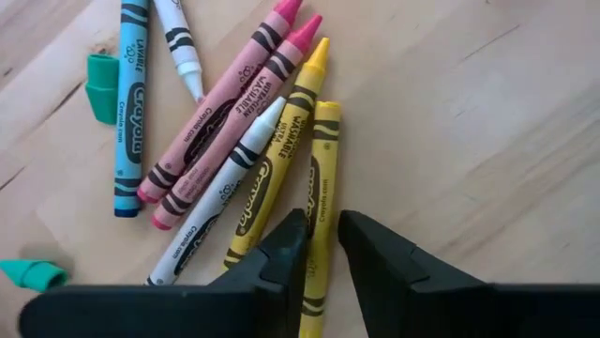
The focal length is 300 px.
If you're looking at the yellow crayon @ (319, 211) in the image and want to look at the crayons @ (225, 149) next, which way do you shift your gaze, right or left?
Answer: left
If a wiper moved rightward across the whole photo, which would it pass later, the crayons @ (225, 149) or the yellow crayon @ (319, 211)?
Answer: the yellow crayon
